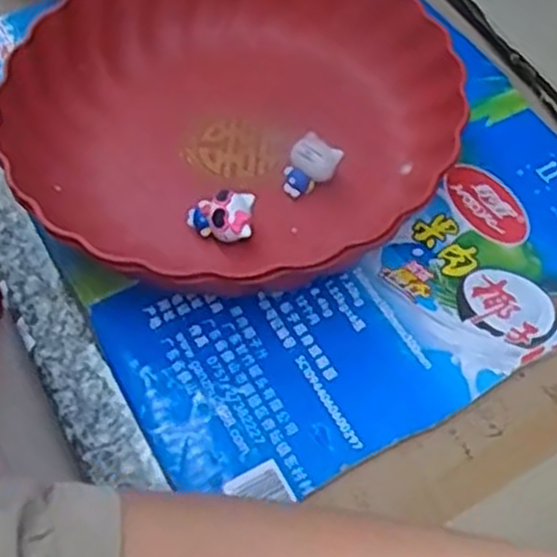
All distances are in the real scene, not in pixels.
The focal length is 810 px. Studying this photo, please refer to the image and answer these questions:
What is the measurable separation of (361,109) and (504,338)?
165 millimetres

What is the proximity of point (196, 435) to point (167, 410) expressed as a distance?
0.79 inches

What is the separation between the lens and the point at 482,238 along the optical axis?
0.440m

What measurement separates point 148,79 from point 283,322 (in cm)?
19.5

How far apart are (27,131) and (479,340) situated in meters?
0.265

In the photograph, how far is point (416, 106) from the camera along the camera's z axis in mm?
467

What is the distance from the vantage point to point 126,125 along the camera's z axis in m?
0.493

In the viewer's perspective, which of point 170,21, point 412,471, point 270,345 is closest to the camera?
point 412,471

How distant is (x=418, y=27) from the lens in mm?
470

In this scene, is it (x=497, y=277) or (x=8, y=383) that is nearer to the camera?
(x=497, y=277)

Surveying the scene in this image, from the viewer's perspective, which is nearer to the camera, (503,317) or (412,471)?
(412,471)

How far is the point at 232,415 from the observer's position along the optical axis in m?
0.387

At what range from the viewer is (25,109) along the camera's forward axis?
1.503ft

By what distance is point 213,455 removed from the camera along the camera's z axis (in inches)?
14.77

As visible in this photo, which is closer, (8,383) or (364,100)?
(364,100)

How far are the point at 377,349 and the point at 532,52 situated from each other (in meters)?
0.237

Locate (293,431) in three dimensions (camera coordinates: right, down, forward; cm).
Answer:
(0.7, 7.2, 38.1)

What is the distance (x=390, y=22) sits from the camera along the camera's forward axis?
1.577 feet

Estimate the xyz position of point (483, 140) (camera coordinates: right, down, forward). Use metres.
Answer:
(0.123, -0.082, 0.480)

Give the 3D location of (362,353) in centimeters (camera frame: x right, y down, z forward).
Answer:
(4.2, 3.8, 40.4)

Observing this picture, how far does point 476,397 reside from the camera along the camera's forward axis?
15.13 inches

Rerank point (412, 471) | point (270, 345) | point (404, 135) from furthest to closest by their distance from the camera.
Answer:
1. point (404, 135)
2. point (270, 345)
3. point (412, 471)

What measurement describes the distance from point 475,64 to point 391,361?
0.221 meters
